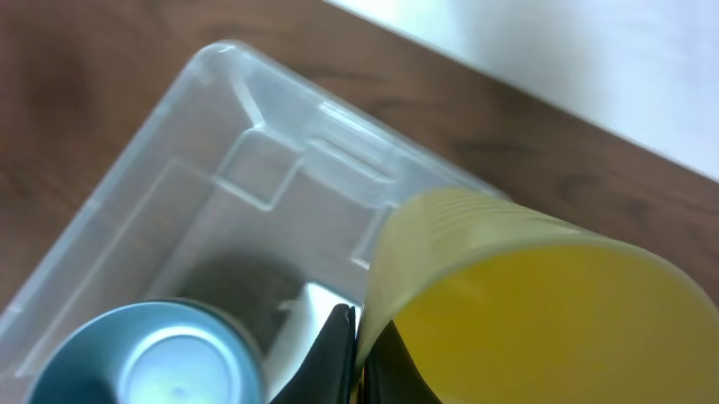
pixel column 164, row 173 range from camera (inches):
11.9
pixel column 94, row 80 range from camera (inches):
15.7
pixel column 651, row 47 range from camera (inches):
12.4
pixel column 138, row 360 range from camera (inches):
12.7
pixel column 379, row 354 range from camera (inches):
2.8
pixel column 656, row 130 range from camera (inches):
16.0
pixel column 164, row 173 / pixel column 94, row 80 distance (inches):
7.7
distance from pixel column 138, row 360 to pixel column 651, row 47 (inches):
20.9
